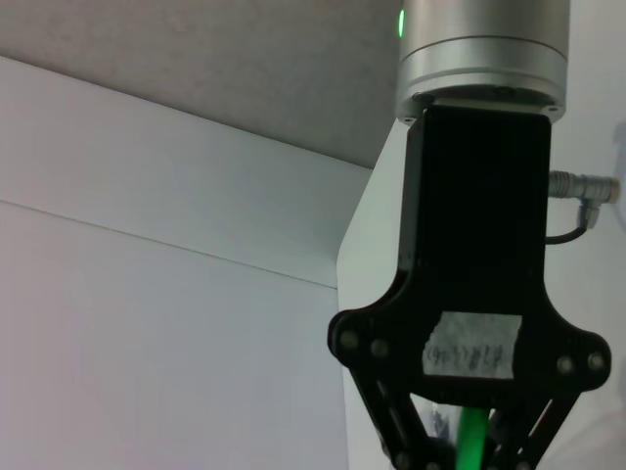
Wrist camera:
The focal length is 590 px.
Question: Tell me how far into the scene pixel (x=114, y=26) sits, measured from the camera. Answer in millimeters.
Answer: 1051

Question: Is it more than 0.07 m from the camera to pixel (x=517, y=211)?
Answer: Yes

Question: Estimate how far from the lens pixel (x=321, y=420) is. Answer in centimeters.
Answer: 63.6

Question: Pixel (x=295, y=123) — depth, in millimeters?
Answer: 1125

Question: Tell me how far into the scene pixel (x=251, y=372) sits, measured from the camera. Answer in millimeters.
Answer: 662

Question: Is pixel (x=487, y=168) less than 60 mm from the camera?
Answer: No

